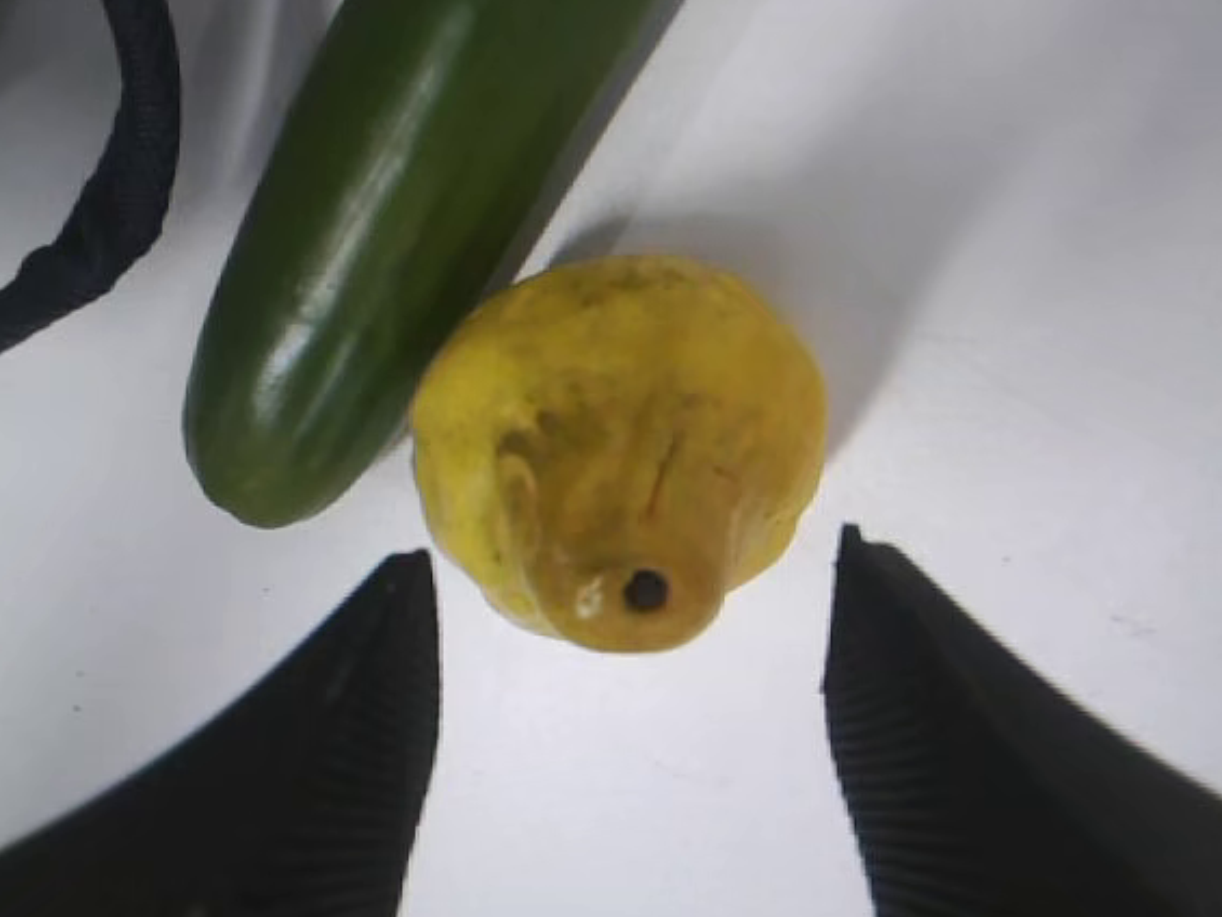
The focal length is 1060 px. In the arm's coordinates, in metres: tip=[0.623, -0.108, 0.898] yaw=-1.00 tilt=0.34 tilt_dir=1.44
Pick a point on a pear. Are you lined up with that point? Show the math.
Pear: pixel (623, 450)
Where the gripper would land: (664, 560)
Offset right in the image ~ -0.008 m
Offset up in the image ~ 0.011 m
Image right, in the arm's axes = (cos(yaw), sin(yaw)) = (cos(-1.00), sin(-1.00)) = (0.540, -0.841)
Image up, in the arm's axes = (-sin(yaw), cos(yaw)) = (0.841, 0.540)
Move = offset right * image right + offset up * image up = -0.008 * (0.540, -0.841) + 0.011 * (0.841, 0.540) = (0.005, 0.013) m
Target = tip + move = (0.623, -0.108) + (0.005, 0.013) = (0.628, -0.095) m
Distance to move = sqrt(0.005**2 + 0.013**2) = 0.014 m
Lined up (within 0.02 m)? 0.014 < 0.02, so yes
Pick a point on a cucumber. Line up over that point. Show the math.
Cucumber: pixel (414, 191)
Where the gripper would land: (664, 560)
Offset right in the image ~ -0.055 m
Offset up in the image ~ 0.046 m
Image right, in the arm's axes = (cos(yaw), sin(yaw)) = (cos(-1.00), sin(-1.00)) = (0.540, -0.841)
Image up, in the arm's axes = (-sin(yaw), cos(yaw)) = (0.841, 0.540)
Move = offset right * image right + offset up * image up = -0.055 * (0.540, -0.841) + 0.046 * (0.841, 0.540) = (0.009, 0.071) m
Target = tip + move = (0.623, -0.108) + (0.009, 0.071) = (0.632, -0.037) m
Distance to move = sqrt(0.009**2 + 0.071**2) = 0.072 m
Lined up before moving (within 0.02 m)? 0.072 >= 0.02, so no
